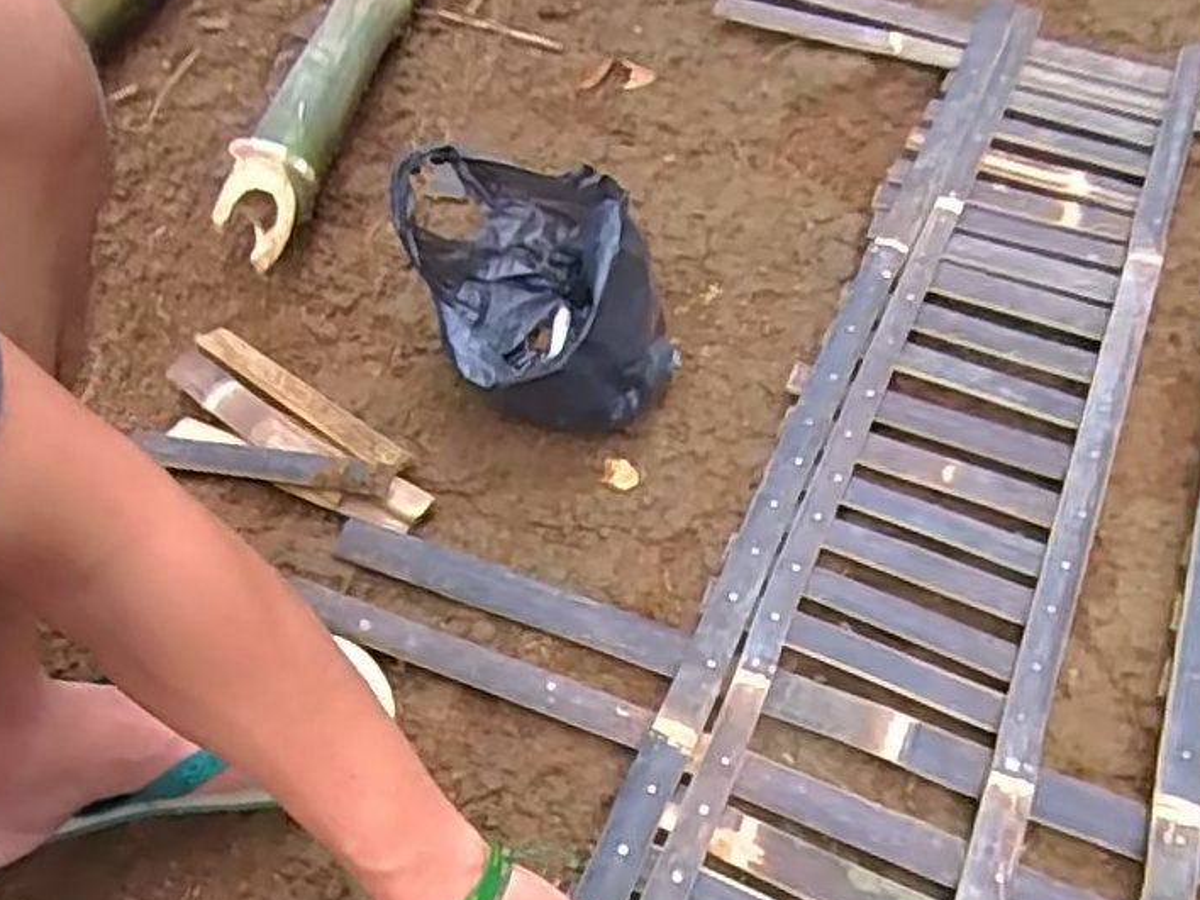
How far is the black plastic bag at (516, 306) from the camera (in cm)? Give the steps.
Opposite edges: (532, 168), (534, 425)
True size ~ 18.9 cm
Apparent size = sqrt((534 - 532)**2 + (425 - 168)**2) = 257 px
Focal length ~ 1050 px
Depth = focal length * true size / apparent size = 1050 * 18.9 / 257 = 77.2 cm
